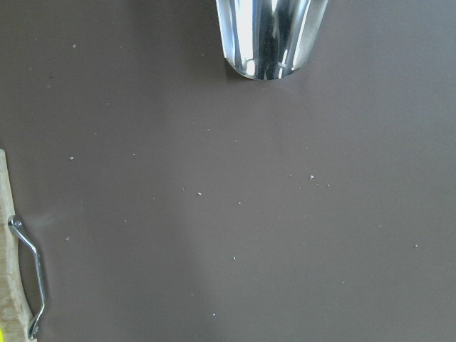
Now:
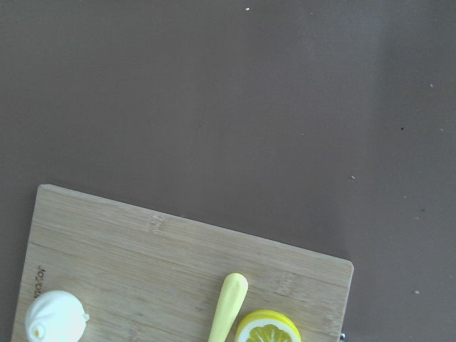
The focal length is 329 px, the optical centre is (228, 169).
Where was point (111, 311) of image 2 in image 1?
out of view
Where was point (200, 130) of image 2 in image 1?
out of view
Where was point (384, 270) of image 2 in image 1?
[38, 147]
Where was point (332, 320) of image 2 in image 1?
out of view
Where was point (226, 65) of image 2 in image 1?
out of view
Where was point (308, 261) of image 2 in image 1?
out of view
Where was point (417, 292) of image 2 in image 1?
[73, 158]
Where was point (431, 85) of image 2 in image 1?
out of view
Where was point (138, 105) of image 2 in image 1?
out of view
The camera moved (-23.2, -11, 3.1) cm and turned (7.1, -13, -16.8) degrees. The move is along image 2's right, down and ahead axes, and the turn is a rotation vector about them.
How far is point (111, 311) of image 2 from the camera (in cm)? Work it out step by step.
In image 1: out of view, so can't triangulate
Estimated depth ~ 33.7 cm
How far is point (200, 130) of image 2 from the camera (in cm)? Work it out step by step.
In image 1: out of view, so can't triangulate
Estimated depth ~ 33.5 cm
